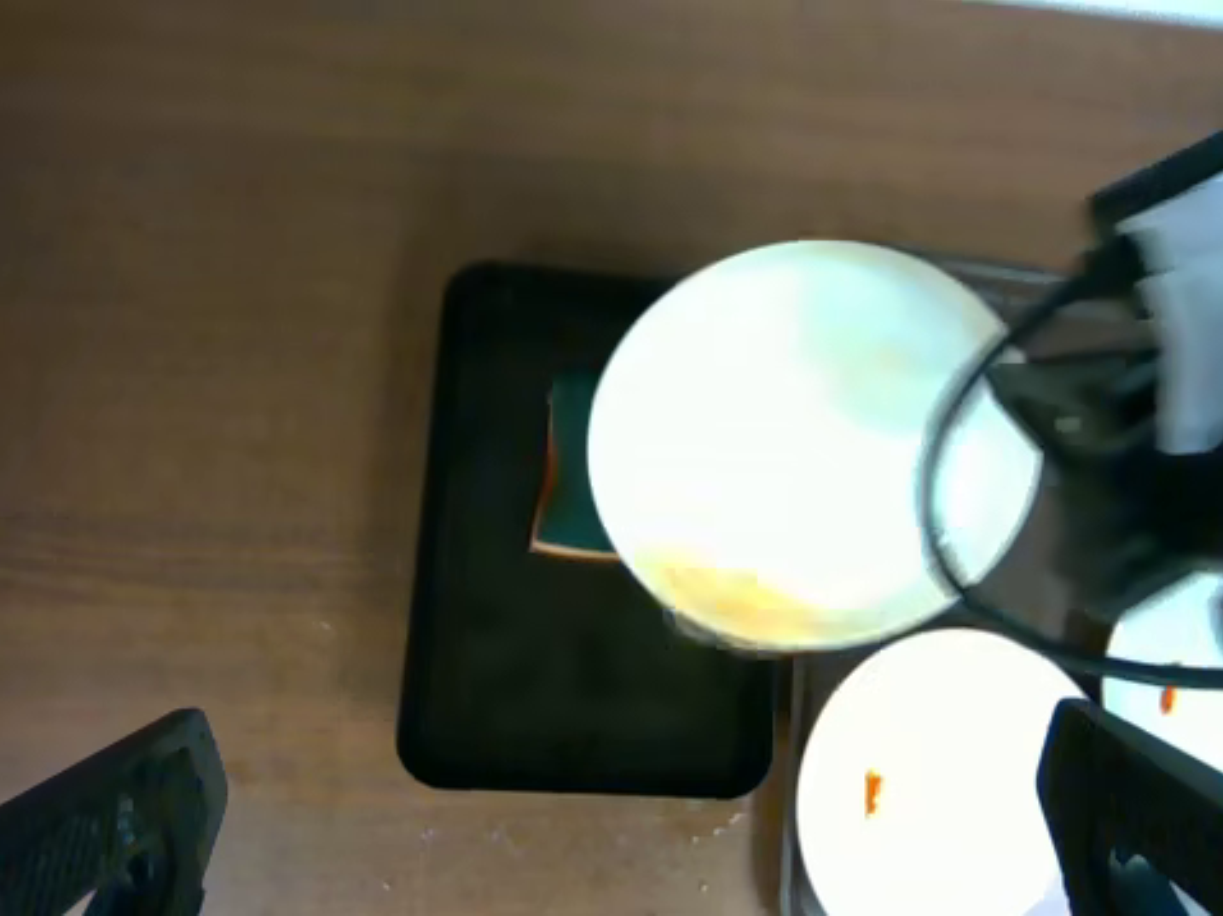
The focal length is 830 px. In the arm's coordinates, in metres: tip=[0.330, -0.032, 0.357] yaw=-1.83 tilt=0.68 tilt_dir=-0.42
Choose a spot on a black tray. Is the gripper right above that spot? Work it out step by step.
Black tray: at (564, 697)
Where the gripper would land: (547, 661)
Error right in the picture ≈ 0.009 m
Error up in the picture ≈ -0.019 m
Picture right, in the arm's axes = (cos(yaw), sin(yaw)) = (cos(-1.83), sin(-1.83)) = (-0.256, -0.967)
Picture up, in the arm's axes = (-sin(yaw), cos(yaw)) = (0.967, -0.256)
Move = error right × picture right + error up × picture up = 0.009 × (-0.256, -0.967) + (-0.019) × (0.967, -0.256) = (-0.021, -0.004) m
Goal = tip + move = (0.330, -0.032) + (-0.021, -0.004) = (0.309, -0.036) m
Length of the move = √((-0.021)² + (-0.004)²) = 0.021 m
Lined up (within 0.02 m)? 0.021 ≥ 0.02, so no
